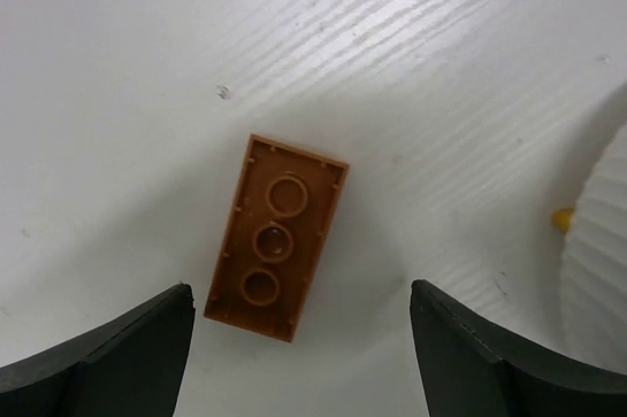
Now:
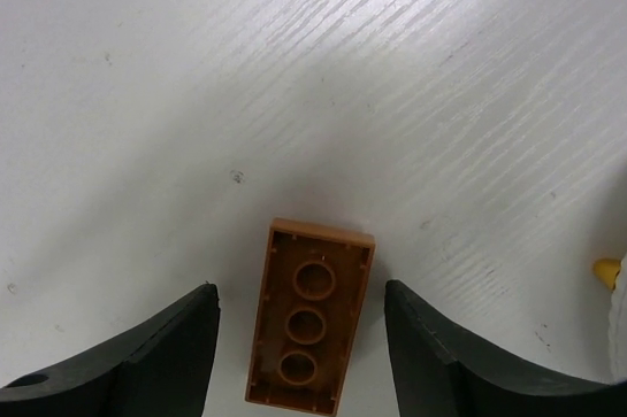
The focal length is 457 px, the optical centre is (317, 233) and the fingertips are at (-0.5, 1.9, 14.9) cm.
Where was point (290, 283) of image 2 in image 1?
[263, 196]
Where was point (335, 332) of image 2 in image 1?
[301, 251]
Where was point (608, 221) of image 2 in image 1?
[567, 171]
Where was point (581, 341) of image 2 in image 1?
[536, 291]
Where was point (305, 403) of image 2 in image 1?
[264, 324]
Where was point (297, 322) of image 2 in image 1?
[265, 238]
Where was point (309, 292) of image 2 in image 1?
[280, 209]
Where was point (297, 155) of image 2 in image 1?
[282, 76]
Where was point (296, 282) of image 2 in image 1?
[269, 196]
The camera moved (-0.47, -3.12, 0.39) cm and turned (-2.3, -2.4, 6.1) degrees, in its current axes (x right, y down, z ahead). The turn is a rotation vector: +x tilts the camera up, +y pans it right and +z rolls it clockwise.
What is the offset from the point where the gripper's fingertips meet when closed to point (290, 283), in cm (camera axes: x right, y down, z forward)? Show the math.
In image 1: (263, 196)
Lens distortion: small
Without the rotation = (263, 196) rotated by (2.3, 2.4, -6.1) degrees = (278, 183)
Parallax in y = 183 - 283 = -100 px
Pixels from centre = 183 - 233 = -50 px
Depth = (focal length * move down - pixels from centre * move ahead) / parallax = (457 * (-3.12) - (-50) * 0.39) / (-100) = (-1425.84 - (-19.5)) / (-100) = -1406.34 / (-100) = 14.1 cm
Right of the camera = (x - centre x) * depth / focal length = (290 - 317) * 14.1 / 457 = -0.8 cm
Down from the camera = (y - centre y) * depth / focal length = (283 - 233) * 14.1 / 457 = 1.5 cm
From the fingertips = (right, down, depth) - fingertips = (-0.8, 1.5, 14.1) - (-0.5, 1.9, 14.9) = (-0.3, -0.4, -0.8) cm
Between the fingers? yes
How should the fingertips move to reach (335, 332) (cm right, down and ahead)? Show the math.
In image 1: (301, 251)
Lens distortion: small
Without the rotation = (301, 251) rotated by (2.3, 2.4, -6.1) degrees = (321, 233)
Parallax in y = 233 - 332 = -99 px
Pixels from centre = 233 - 233 = 0 px
Depth = (focal length * move down - pixels from centre * move ahead) / parallax = (457 * (-3.12) - 0 * 0.39) / (-99) = (-1425.84 - 0) / (-99) = -1425.84 / (-99) = 14.4 cm
Right of the camera = (x - centre x) * depth / focal length = (335 - 317) * 14.4 / 457 = 0.6 cm
Down from the camera = (y - centre y) * depth / focal length = (332 - 233) * 14.4 / 457 = 3.1 cm
From the fingertips = (right, down, depth) - fingertips = (0.6, 3.1, 14.4) - (-0.5, 1.9, 14.9) = (1.1, 1.2, -0.5) cm
Between the fingers? yes
